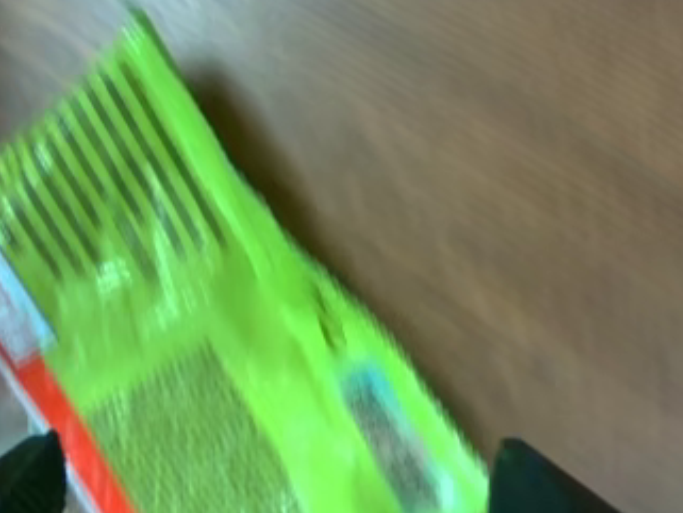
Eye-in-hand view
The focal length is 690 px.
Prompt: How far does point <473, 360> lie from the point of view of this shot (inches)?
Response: 6.8

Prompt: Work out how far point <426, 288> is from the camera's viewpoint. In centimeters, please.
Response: 17.4

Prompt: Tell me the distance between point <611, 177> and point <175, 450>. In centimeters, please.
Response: 12.3

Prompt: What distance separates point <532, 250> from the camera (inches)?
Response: 6.7

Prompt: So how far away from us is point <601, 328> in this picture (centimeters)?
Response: 16.8

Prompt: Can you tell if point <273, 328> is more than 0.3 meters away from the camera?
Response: Nope.

